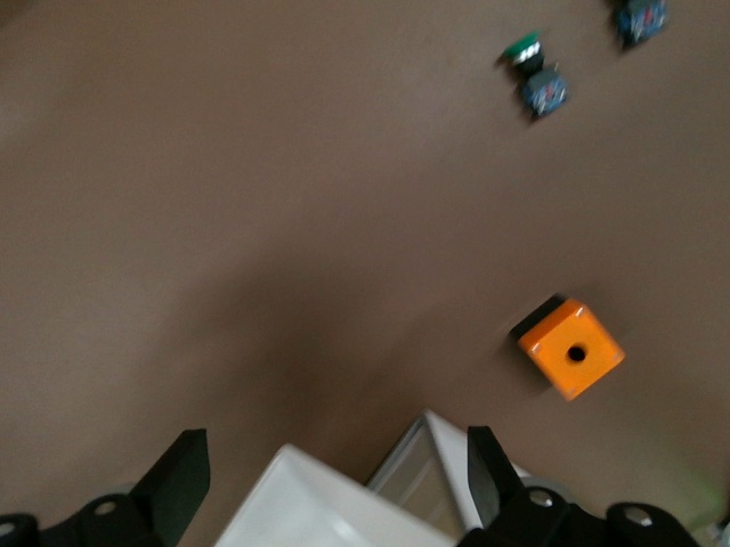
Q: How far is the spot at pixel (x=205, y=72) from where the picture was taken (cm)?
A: approx. 47.0 cm
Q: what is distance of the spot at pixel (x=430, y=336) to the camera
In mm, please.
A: approx. 528 mm
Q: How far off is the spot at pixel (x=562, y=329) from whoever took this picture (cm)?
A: approx. 46.4 cm
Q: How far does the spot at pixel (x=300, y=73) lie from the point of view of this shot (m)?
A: approx. 0.471 m
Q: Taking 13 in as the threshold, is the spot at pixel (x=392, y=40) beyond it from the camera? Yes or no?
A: yes
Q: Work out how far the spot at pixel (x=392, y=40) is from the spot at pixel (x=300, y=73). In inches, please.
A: approx. 4.1 in
